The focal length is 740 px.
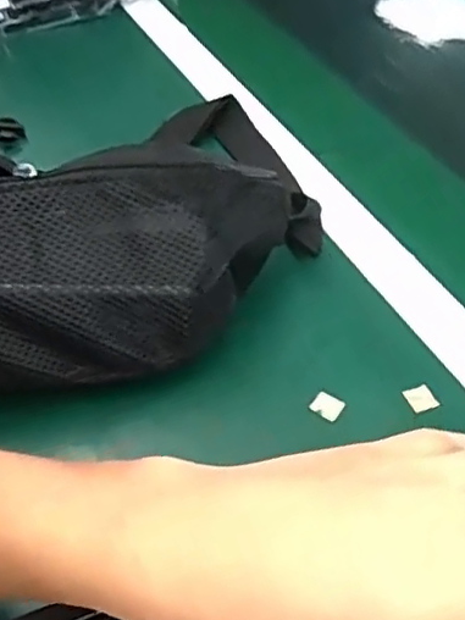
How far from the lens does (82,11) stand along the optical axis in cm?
73.0

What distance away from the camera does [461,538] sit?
0.754ft

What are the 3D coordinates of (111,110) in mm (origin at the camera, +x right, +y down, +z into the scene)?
(-124, -202, 765)

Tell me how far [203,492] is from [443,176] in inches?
19.50

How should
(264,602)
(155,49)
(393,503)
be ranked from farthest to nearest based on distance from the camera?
(155,49) → (393,503) → (264,602)

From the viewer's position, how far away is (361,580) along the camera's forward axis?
21.6cm

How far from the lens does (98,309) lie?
0.384 meters

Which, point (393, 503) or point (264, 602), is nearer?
point (264, 602)

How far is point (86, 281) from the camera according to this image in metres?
0.380

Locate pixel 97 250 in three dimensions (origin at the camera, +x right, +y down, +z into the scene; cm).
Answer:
(-7.1, -3.1, 38.4)

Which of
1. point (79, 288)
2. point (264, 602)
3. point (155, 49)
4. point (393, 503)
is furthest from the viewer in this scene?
point (155, 49)

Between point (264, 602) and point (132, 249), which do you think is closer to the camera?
point (264, 602)

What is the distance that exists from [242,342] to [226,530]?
8.88 inches

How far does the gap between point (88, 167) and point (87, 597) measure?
0.237 m

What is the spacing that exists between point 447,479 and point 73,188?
0.237 meters

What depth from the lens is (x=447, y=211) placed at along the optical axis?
670 mm

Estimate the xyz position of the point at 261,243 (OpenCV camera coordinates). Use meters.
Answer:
(0.017, -0.039, 0.448)

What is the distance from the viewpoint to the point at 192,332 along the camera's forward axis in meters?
0.409

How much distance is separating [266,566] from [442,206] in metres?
0.513

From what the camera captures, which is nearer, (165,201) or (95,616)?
(95,616)

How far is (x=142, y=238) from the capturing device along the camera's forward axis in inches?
15.62

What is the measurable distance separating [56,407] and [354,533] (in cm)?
23.3

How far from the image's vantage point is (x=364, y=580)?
0.708 feet
